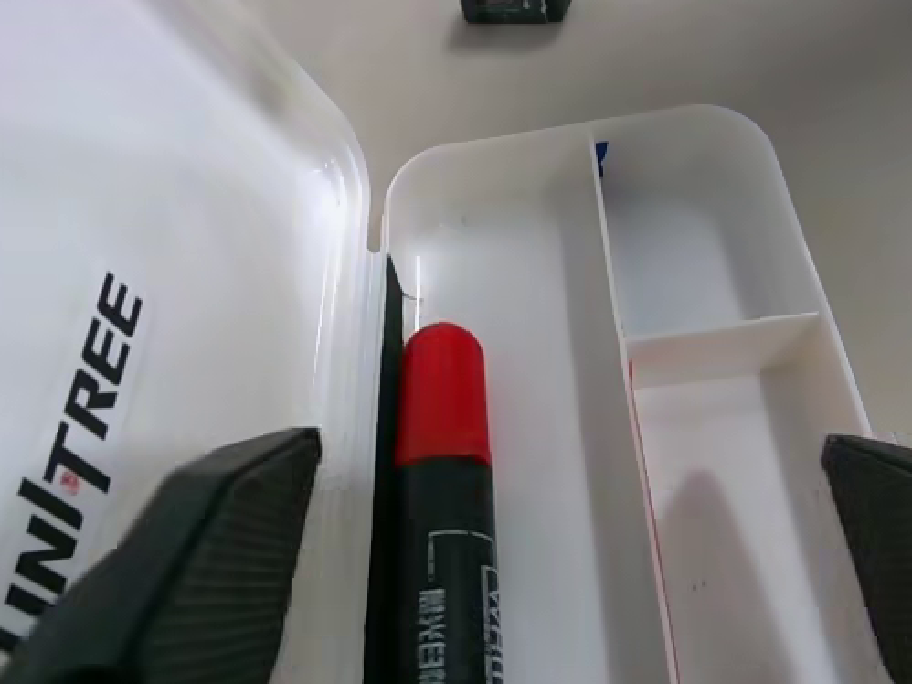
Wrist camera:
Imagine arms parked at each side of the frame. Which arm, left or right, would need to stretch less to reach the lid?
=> Left.
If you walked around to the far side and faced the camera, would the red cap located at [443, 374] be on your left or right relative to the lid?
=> Left.
